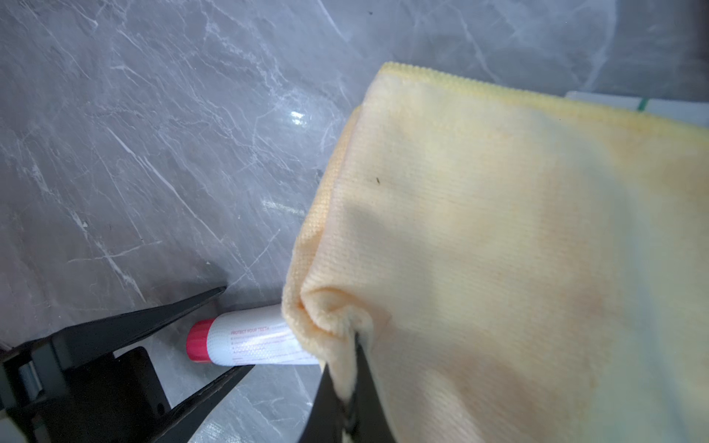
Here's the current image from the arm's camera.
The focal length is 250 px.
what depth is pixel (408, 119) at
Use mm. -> The depth is 109 millimetres.
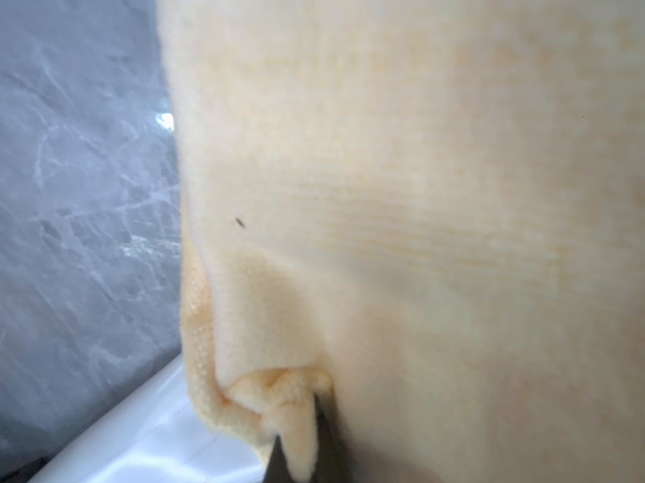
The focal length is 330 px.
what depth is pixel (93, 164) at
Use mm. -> The depth is 97 millimetres.
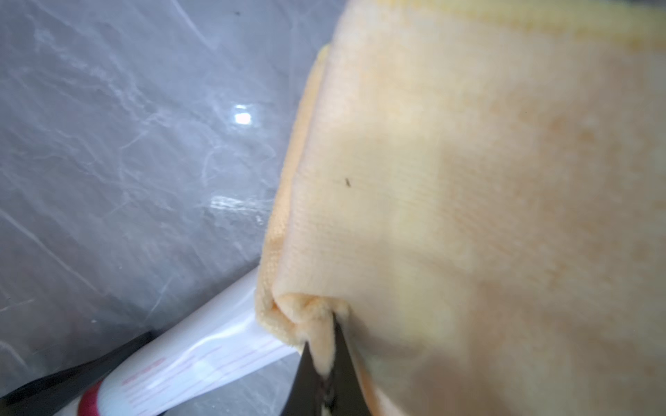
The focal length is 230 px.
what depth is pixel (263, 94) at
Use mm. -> The depth is 98 millimetres.
